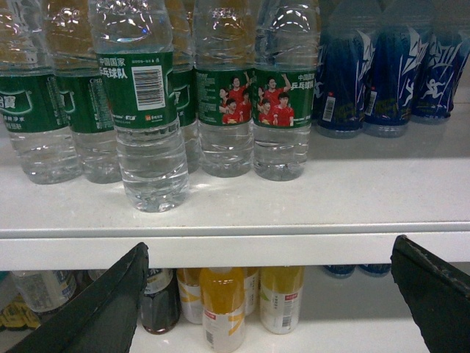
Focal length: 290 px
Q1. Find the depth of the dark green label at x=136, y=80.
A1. The camera is 21 centimeters from the dark green label at x=136, y=80.

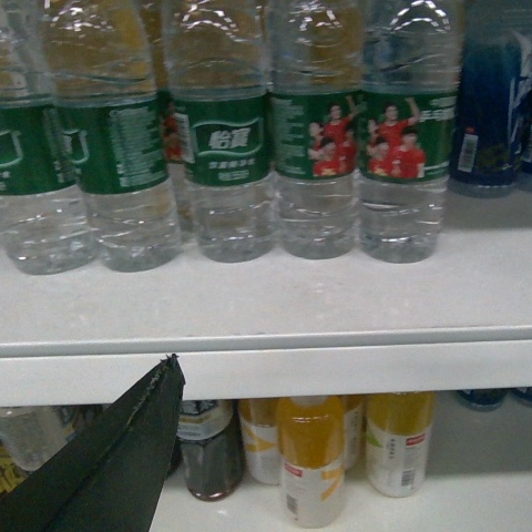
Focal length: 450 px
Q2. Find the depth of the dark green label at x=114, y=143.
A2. The camera is 27 centimeters from the dark green label at x=114, y=143.

